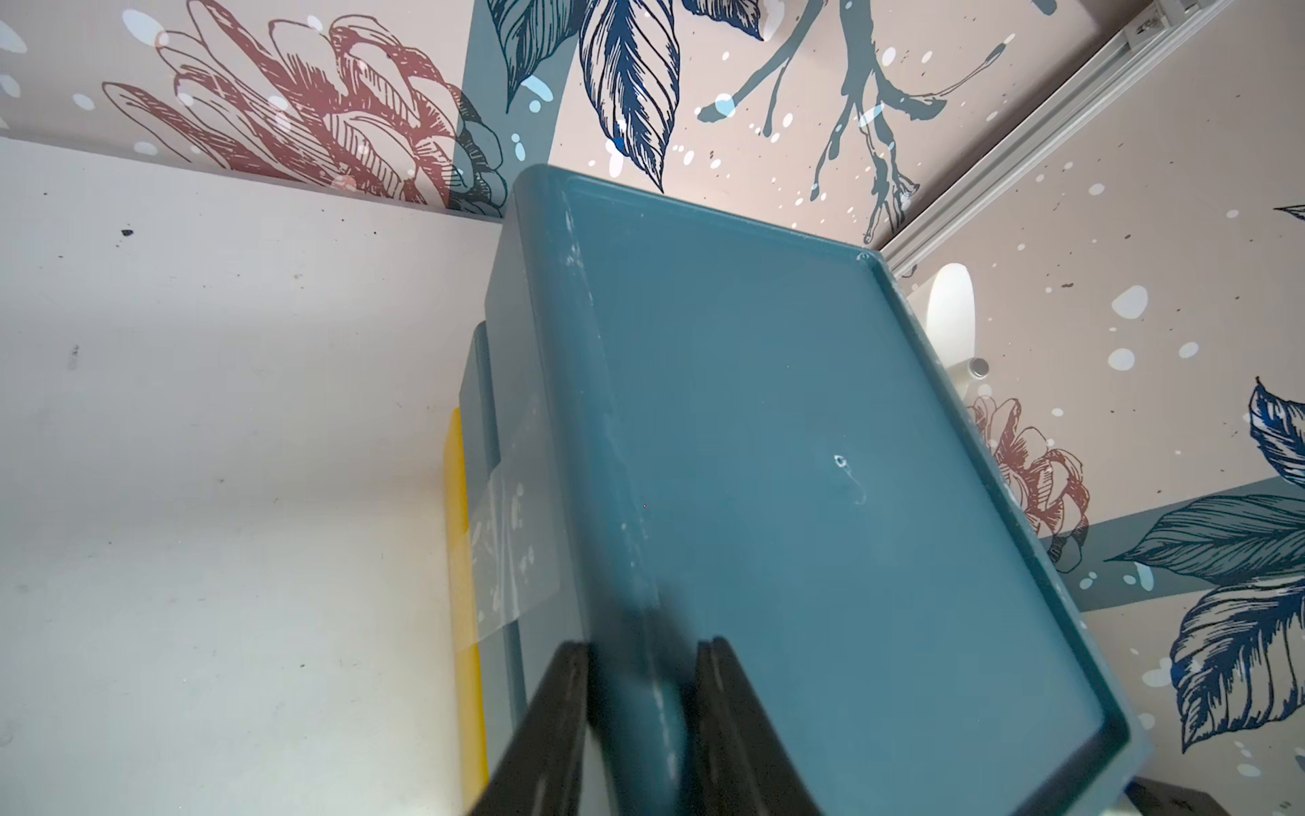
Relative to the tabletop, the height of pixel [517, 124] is 7 cm.
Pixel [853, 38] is 24 cm above the tabletop.
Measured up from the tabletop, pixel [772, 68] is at 19 cm.
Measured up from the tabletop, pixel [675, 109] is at 12 cm.
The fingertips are 22 cm off the tabletop.
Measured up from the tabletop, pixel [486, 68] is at 10 cm.
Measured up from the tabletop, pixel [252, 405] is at 0 cm.
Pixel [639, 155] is 7 cm above the tabletop.
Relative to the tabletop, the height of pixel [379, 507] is 0 cm.
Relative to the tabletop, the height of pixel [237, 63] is 6 cm.
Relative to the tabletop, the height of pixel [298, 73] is 6 cm.
